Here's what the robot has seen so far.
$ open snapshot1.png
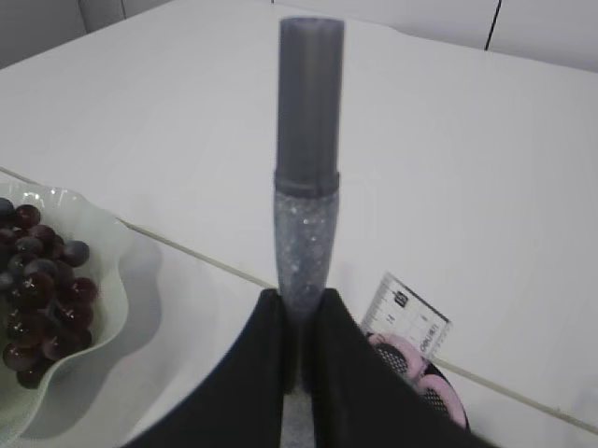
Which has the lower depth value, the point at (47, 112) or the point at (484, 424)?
Should be the point at (484, 424).
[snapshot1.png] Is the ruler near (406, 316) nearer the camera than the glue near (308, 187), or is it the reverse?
Pretty sure it's the glue.
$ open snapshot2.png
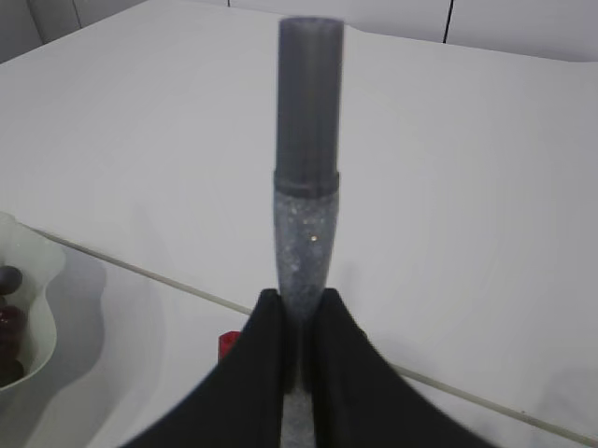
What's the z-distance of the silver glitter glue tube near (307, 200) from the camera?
0.095 m or so.
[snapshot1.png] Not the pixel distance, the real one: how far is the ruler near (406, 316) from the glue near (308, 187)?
0.097 m or so.
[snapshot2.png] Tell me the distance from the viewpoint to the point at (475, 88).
0.585 m from the camera.
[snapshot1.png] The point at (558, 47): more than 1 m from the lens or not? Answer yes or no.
no
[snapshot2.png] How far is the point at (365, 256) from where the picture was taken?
Roughly 0.370 m.
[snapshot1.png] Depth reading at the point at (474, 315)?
That's 0.339 m.
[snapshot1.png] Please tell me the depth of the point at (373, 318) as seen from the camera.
About 0.187 m from the camera.
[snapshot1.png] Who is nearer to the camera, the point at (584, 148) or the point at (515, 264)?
The point at (515, 264) is in front.
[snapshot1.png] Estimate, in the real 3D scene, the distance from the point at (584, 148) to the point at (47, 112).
0.615 m or so.
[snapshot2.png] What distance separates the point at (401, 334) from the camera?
It's about 0.315 m away.
